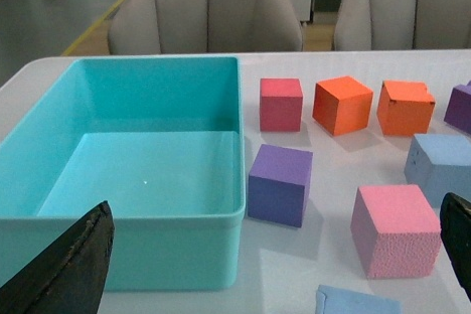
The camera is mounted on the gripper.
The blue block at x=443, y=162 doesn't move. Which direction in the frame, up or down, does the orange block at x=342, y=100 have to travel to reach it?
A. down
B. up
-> A
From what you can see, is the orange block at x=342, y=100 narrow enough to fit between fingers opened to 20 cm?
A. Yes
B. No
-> A
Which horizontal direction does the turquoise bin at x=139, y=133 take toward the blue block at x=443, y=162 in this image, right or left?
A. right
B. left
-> A
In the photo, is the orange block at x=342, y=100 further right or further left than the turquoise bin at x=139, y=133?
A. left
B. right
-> B
